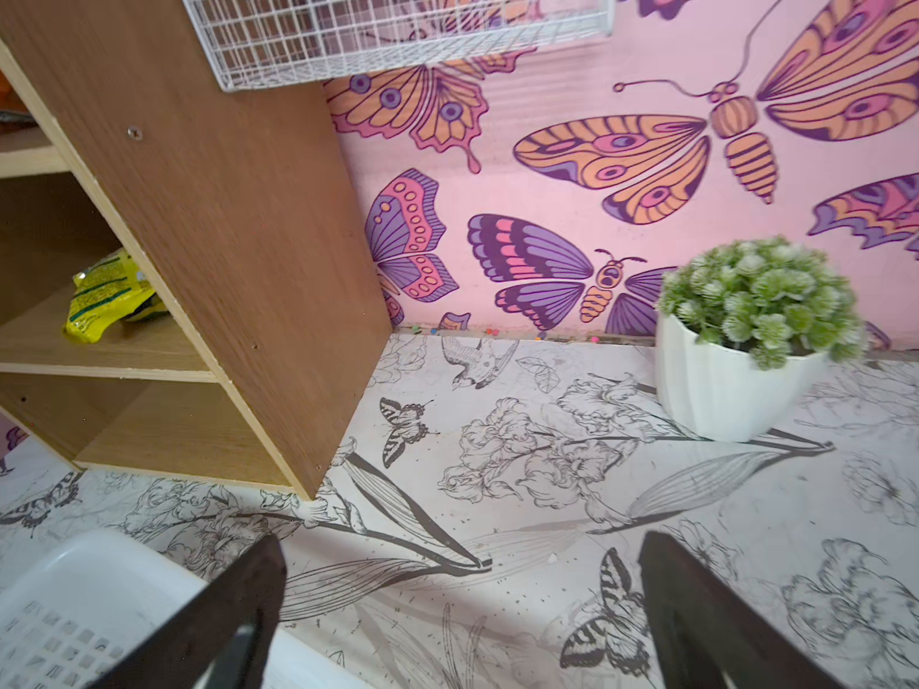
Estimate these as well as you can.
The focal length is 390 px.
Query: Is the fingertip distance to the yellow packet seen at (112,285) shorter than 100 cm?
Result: yes
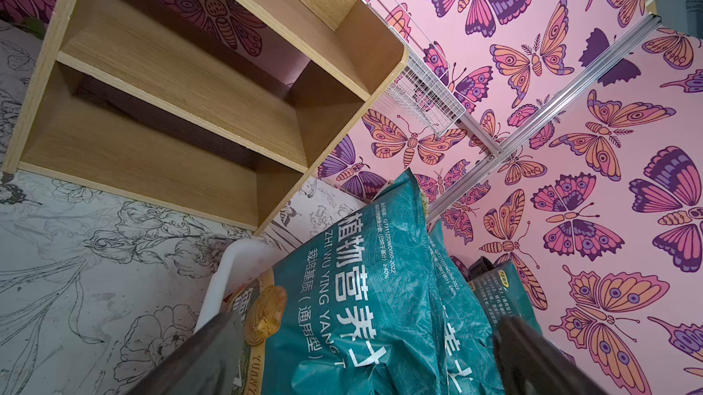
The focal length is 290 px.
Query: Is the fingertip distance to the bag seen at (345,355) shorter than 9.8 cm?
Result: no
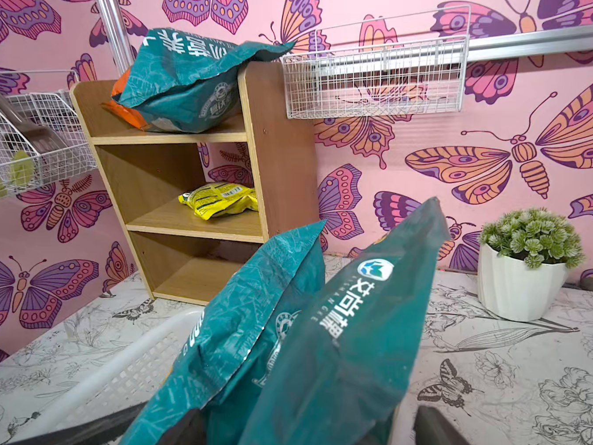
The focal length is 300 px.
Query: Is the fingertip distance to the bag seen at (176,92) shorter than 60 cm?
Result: yes
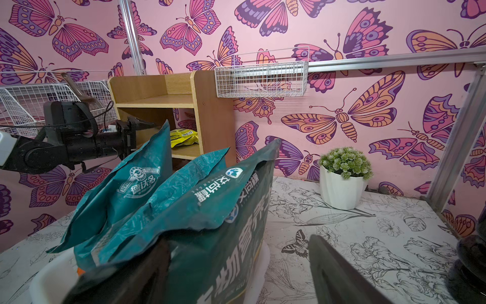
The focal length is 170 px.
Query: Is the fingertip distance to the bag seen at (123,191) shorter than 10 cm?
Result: no
